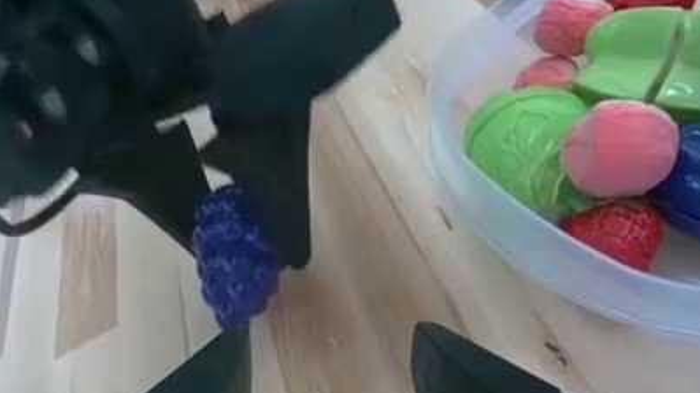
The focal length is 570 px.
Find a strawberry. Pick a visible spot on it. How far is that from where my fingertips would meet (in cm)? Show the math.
Where the fingertips would meet: pixel (333, 344), depth ≈ 10.9 cm
Strawberry: pixel (618, 227), depth ≈ 18.0 cm
Forward = object depth − fingertip depth = 18.0 − 10.9 = 7.1 cm
Right of the fingertips ≈ 9.8 cm
Down from the fingertips ≈ -2.5 cm
Total distance = √(forward² + right² + down²) = √(7.1² + 9.8² + (-2.5)²) = 12.4 cm
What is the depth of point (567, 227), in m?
0.19
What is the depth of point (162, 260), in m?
0.34
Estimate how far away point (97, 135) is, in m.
0.19
